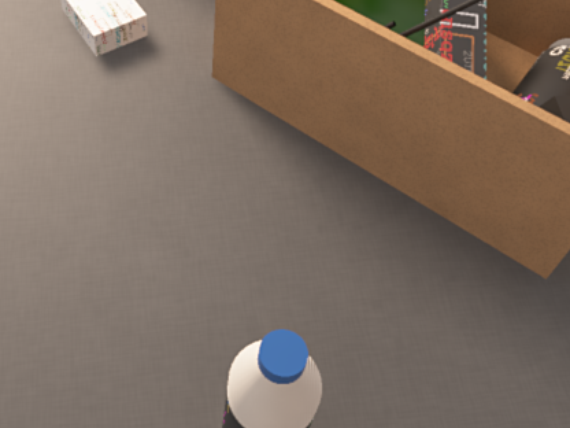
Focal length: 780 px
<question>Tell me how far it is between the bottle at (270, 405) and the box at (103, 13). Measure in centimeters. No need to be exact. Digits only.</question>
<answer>50</answer>
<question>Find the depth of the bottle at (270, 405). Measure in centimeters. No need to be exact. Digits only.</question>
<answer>50</answer>
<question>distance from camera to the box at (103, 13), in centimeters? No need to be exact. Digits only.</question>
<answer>82</answer>
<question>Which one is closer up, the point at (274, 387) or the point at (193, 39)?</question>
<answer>point at (274, 387)</answer>
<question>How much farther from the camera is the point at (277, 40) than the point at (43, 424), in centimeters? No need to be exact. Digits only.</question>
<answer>11</answer>
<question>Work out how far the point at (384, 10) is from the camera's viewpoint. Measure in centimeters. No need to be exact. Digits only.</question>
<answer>88</answer>
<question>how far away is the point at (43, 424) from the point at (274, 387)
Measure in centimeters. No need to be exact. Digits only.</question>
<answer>23</answer>
